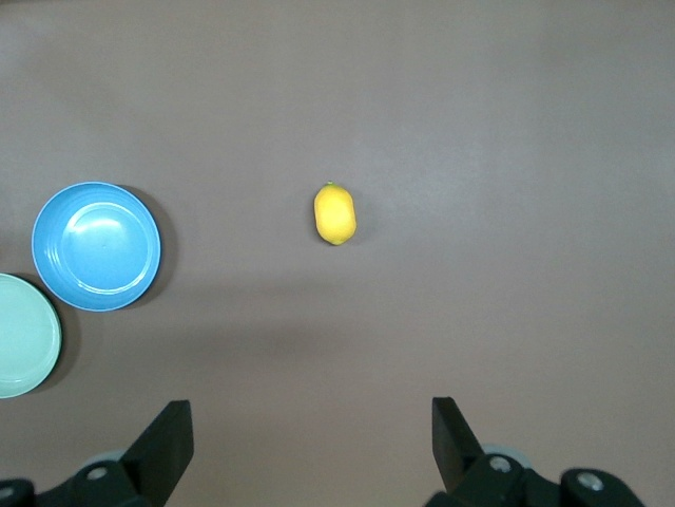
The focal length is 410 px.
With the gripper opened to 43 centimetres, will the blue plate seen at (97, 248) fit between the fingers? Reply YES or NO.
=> YES
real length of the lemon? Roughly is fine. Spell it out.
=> Nine centimetres
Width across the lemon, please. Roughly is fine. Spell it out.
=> Five centimetres
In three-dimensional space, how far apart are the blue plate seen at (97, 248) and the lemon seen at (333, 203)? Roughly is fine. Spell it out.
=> Thirty-eight centimetres
